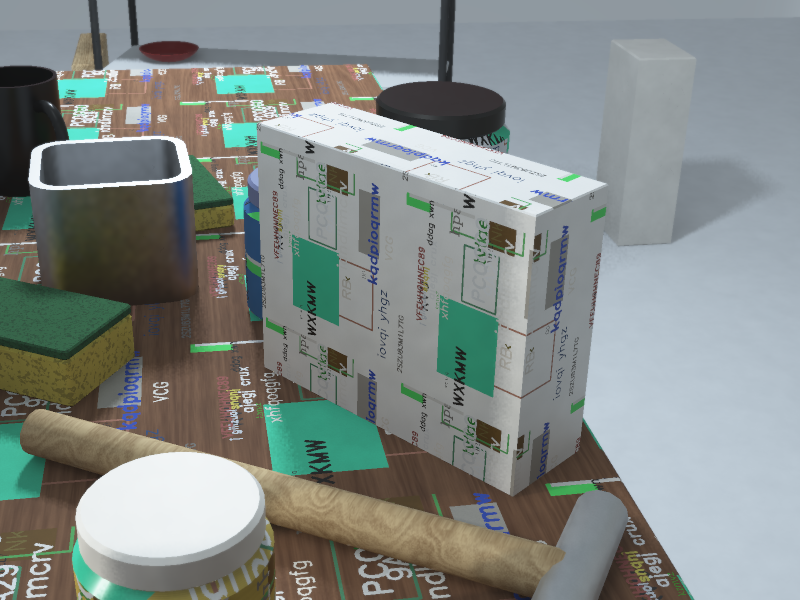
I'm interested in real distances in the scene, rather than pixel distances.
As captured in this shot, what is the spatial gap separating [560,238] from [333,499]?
16.6 centimetres

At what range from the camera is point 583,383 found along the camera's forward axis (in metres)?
0.615

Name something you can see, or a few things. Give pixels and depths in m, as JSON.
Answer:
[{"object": "bin", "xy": [116, 220], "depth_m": 0.755}, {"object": "jar", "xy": [174, 532], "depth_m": 0.403}]

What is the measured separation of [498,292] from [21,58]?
435.6cm

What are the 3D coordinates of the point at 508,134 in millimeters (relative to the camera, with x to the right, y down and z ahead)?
(68, -104, 714)

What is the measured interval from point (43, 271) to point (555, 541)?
402 millimetres

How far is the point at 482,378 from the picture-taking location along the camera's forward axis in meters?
0.583

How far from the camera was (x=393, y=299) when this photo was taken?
0.611 meters

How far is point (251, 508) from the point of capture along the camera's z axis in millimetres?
416

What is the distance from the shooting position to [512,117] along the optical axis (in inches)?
156.31

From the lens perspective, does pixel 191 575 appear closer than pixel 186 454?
Yes

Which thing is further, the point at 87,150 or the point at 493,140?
the point at 87,150

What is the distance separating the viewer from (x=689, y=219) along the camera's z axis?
315.6cm

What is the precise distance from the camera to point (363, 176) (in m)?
0.596

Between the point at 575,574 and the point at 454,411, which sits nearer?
the point at 575,574

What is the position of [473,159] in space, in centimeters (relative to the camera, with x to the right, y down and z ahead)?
(3.8, -7.3, 59.5)

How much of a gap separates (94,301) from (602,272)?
2.231 m

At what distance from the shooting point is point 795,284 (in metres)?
2.790
